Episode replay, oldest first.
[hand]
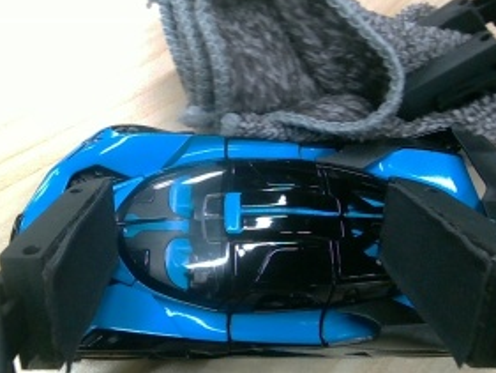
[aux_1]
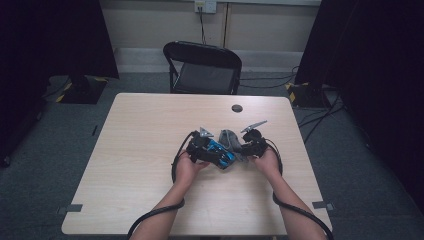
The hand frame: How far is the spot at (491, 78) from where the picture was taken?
around 126 mm

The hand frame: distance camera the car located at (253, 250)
around 88 mm

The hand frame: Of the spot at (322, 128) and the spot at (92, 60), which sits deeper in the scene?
the spot at (92, 60)

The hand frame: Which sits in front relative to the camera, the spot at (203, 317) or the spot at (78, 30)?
the spot at (203, 317)

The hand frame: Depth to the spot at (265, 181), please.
around 98 mm

